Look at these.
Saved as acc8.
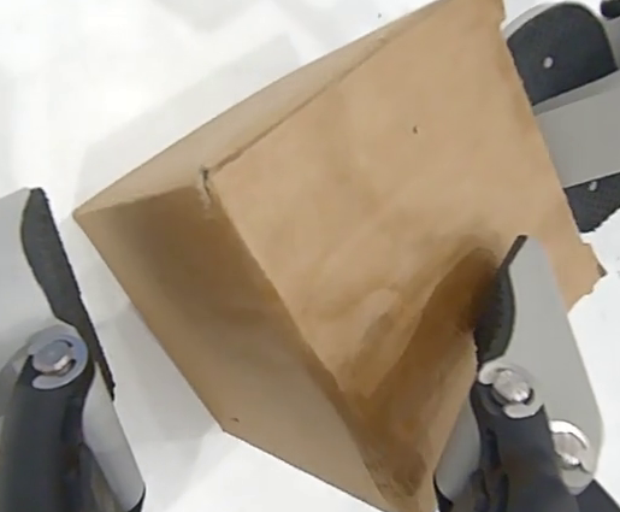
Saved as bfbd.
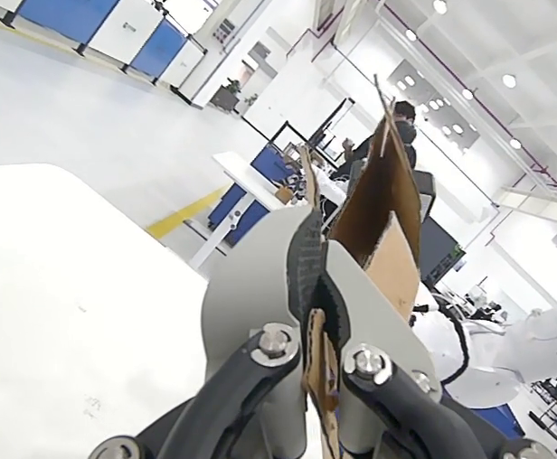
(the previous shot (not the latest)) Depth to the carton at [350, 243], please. 109 mm.
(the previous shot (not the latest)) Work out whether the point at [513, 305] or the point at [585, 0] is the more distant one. The point at [585, 0].
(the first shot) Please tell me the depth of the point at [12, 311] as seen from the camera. 82 mm.
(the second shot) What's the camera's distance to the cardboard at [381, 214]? 186 mm.
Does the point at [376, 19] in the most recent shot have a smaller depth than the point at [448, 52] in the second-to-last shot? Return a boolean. False
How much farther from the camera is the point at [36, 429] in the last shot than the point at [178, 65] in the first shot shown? 173 mm.
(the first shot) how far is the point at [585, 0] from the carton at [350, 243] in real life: 277 mm.
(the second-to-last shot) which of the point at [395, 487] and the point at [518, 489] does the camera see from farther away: The point at [395, 487].
